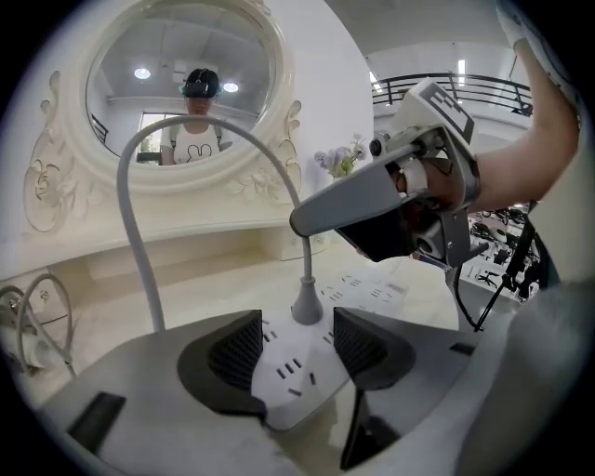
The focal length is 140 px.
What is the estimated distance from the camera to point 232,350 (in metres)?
0.057

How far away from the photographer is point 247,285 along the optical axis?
0.204 metres

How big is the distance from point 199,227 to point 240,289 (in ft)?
0.349

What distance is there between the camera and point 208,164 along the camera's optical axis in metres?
0.226

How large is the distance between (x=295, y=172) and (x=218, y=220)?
0.246 meters

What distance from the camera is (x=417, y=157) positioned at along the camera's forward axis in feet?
0.235

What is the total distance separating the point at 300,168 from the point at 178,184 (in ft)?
1.104

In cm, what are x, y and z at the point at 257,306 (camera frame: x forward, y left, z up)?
(16.4, 5.2, -8.8)

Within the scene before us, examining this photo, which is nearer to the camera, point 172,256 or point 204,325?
point 204,325

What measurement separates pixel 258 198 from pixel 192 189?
0.496ft

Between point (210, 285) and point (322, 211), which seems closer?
point (322, 211)

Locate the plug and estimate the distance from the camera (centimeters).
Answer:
(307, 307), 10.8 centimeters

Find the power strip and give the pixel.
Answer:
(289, 372)

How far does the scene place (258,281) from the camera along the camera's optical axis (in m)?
0.219

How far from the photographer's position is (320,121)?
42.2 cm

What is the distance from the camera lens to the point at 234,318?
77 millimetres

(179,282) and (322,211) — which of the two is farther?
(179,282)

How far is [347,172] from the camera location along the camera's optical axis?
1.300 ft

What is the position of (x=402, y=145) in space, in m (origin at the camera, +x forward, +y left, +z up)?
(0.081, -0.079, 0.070)
